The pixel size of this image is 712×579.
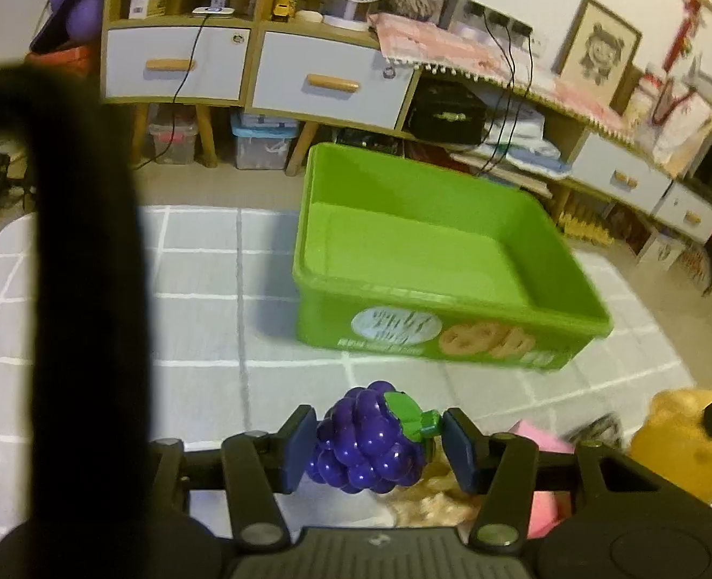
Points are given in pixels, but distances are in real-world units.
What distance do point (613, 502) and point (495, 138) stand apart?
1091 mm

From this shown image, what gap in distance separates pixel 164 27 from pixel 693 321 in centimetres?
198.1

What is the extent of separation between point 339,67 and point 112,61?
1.837 ft

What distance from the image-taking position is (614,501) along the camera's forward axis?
0.057 meters

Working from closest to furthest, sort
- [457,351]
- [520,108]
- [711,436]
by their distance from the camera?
[711,436] → [457,351] → [520,108]

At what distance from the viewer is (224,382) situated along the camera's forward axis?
237 millimetres

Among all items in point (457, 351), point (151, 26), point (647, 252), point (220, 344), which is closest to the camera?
point (220, 344)

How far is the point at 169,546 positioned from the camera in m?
0.051

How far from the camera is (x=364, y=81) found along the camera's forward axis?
0.866 m

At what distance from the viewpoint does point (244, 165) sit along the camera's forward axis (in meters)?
1.031

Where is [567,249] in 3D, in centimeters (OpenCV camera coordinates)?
(20.1, -4.2, 34.6)

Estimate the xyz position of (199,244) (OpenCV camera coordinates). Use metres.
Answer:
(-0.133, -0.040, 0.324)

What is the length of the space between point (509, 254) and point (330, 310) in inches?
10.60

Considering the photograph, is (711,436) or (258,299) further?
(258,299)

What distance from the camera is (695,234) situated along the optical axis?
1.243 meters

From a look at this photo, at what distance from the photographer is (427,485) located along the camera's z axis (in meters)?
0.191

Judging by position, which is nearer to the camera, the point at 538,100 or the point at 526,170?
the point at 538,100

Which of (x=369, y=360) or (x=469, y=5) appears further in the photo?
(x=469, y=5)

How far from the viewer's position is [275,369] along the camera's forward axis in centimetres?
25.4

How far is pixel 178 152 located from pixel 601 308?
40.76 inches

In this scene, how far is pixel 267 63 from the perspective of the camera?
2.641 feet

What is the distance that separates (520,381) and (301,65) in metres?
0.834

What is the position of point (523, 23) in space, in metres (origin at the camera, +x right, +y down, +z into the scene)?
(0.493, -0.831, 0.954)
